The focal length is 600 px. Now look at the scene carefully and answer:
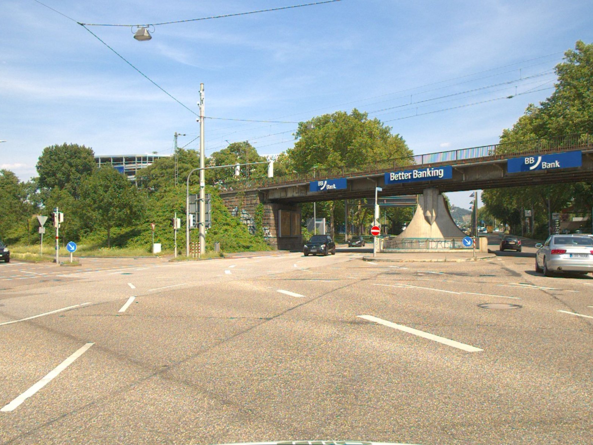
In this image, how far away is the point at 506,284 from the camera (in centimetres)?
1541

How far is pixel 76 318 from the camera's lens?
32.8 ft

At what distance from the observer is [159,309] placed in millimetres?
10658

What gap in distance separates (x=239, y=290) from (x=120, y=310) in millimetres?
3592

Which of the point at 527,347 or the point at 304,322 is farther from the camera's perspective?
the point at 304,322

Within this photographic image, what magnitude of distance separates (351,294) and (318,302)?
5.21ft

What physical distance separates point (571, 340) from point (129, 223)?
195 feet

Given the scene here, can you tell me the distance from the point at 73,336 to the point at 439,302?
20.9 ft

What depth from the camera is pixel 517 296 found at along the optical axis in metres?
12.0

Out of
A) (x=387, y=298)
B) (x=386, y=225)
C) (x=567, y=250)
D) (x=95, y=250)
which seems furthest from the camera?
(x=95, y=250)

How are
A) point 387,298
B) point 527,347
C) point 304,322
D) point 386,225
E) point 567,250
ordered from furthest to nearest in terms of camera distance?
1. point 386,225
2. point 567,250
3. point 387,298
4. point 304,322
5. point 527,347

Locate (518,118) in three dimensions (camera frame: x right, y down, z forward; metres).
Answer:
(27.95, -12.49, 75.36)

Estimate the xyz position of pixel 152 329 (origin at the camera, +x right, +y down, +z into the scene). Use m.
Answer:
(-2.05, 1.46, 8.53)

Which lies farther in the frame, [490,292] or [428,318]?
[490,292]

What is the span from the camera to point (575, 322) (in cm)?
876

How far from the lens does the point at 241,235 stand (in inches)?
2473

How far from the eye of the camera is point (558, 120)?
72.2 metres

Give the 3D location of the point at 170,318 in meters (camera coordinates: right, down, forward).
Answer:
(-2.05, 1.49, 9.72)

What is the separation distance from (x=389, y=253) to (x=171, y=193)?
126ft

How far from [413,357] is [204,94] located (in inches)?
1675

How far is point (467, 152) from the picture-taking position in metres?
43.6

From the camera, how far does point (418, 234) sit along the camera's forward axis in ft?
155

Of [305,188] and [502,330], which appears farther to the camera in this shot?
[305,188]
